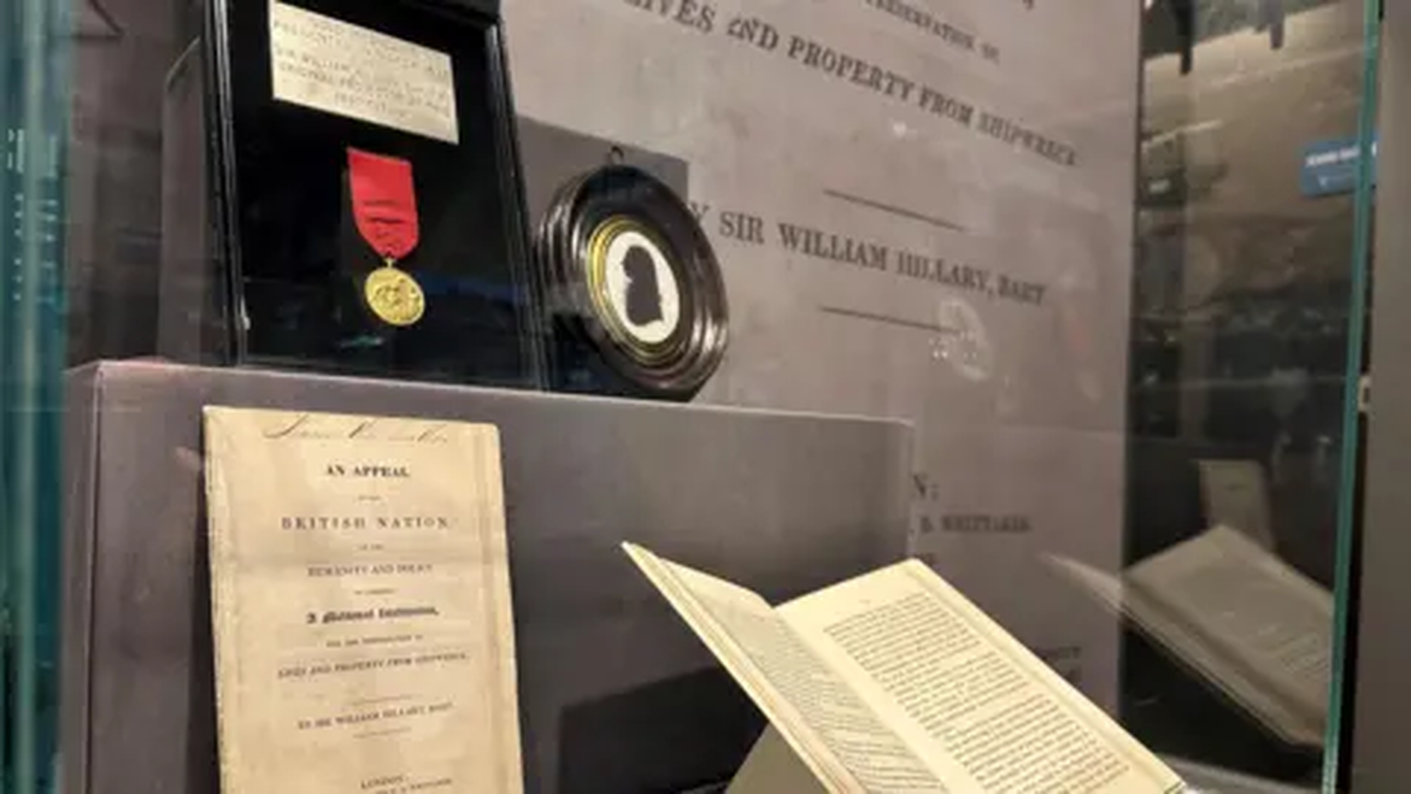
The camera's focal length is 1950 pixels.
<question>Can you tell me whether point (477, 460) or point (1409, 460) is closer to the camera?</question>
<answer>point (477, 460)</answer>
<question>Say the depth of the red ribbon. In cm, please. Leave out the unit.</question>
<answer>95.7</answer>
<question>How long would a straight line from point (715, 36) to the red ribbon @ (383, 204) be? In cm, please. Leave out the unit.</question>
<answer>36.2</answer>
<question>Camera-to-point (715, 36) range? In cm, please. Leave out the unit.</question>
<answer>124.9</answer>
